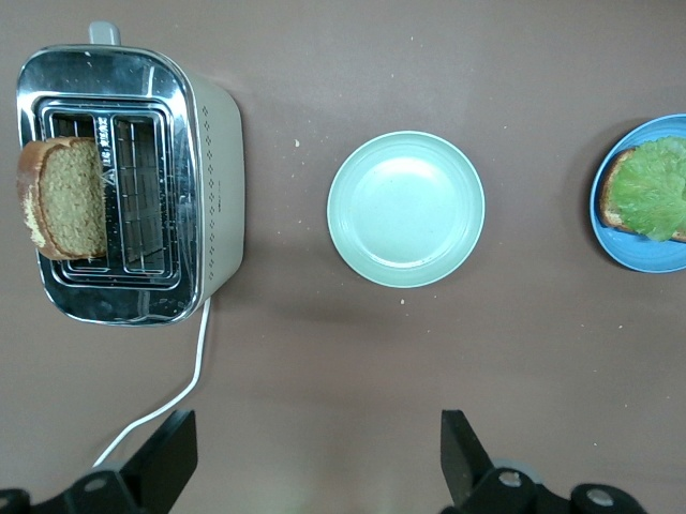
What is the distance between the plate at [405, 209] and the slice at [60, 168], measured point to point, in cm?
Roughly 37.3 centimeters in a straight line.
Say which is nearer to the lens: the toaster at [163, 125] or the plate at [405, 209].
I'd say the toaster.
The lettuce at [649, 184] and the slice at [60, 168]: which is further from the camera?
The lettuce, it's more distant.
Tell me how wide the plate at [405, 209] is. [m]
About 0.199 meters across.
